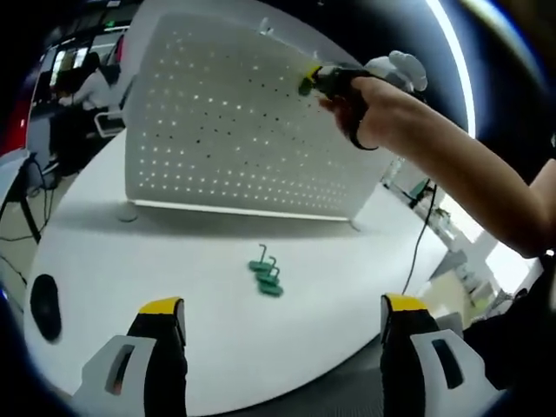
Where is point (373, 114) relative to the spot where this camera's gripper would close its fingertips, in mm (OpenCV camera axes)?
(91, -144, 17)

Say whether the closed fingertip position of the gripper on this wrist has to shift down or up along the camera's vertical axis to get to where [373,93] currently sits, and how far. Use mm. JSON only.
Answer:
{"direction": "up", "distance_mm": 170}

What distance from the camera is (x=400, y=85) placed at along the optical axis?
0.142m

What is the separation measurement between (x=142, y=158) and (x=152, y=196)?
0.286 ft

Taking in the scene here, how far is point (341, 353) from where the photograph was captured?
0.236m

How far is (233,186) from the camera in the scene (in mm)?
382

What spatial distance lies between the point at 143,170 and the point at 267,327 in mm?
347

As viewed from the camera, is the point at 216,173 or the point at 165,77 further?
the point at 216,173

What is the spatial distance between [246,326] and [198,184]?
0.903 ft

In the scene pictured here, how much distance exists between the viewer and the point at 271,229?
440 mm

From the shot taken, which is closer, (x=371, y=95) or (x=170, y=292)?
(x=371, y=95)

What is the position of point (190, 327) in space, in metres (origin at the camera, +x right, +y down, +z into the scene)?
(-0.122, 0.154, 0.192)

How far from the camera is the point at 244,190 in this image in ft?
1.314

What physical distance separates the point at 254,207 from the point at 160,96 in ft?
1.059

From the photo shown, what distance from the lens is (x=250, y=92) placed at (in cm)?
26.6

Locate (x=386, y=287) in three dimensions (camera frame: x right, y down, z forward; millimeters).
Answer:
(294, 208, 427)

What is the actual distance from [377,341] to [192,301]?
1.177 feet

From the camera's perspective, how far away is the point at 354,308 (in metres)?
0.330

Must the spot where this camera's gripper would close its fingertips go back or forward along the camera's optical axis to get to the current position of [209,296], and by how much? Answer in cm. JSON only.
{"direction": "forward", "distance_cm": 12.0}

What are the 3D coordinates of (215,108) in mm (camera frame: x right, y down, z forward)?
(-110, -176, 262)

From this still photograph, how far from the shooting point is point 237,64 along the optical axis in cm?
22.3

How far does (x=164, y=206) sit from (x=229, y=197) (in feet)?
0.490

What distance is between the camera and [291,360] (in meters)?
0.206

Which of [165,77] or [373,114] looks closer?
[373,114]

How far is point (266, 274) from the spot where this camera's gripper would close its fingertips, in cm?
20.6

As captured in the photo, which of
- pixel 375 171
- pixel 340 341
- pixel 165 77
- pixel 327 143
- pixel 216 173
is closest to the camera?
pixel 165 77

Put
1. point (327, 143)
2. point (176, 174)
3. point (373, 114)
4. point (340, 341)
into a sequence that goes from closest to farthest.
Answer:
point (373, 114) → point (340, 341) → point (176, 174) → point (327, 143)
